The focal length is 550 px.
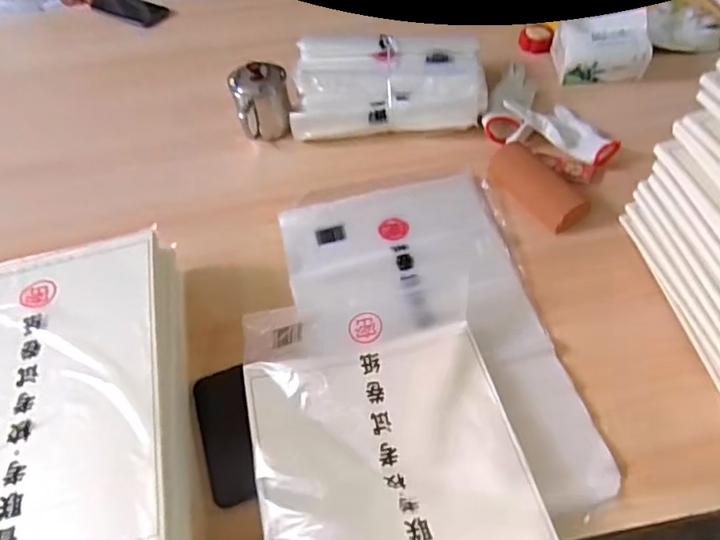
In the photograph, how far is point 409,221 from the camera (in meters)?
0.775

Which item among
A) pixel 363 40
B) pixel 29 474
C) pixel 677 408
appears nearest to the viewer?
pixel 29 474

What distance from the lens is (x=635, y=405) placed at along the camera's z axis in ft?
1.936

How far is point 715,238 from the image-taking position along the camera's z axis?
0.539 meters

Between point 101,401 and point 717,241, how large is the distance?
63.1 cm

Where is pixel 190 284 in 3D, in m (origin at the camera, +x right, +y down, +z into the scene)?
(-0.218, 0.019, 0.736)

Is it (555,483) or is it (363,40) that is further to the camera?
(363,40)

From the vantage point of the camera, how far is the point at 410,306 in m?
0.674

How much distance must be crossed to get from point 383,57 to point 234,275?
42.2 cm

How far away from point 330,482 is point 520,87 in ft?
2.267

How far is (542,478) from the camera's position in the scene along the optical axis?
54.7 centimetres

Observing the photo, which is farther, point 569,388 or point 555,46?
point 555,46

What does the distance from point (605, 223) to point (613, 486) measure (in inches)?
13.64

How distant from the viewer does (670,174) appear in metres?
0.596

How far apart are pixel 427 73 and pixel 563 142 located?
0.232 metres

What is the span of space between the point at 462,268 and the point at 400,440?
0.245m

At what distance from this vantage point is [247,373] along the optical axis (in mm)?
609

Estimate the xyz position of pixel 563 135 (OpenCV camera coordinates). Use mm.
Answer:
(315, -207, 830)

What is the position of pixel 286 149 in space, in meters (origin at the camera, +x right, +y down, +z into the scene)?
(-0.119, -0.195, 0.911)

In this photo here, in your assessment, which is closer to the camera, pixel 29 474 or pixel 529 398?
pixel 29 474

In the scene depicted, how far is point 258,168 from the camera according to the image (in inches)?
34.71

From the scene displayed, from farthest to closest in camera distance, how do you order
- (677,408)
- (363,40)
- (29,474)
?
(363,40)
(677,408)
(29,474)

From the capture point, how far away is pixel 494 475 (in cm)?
53.4
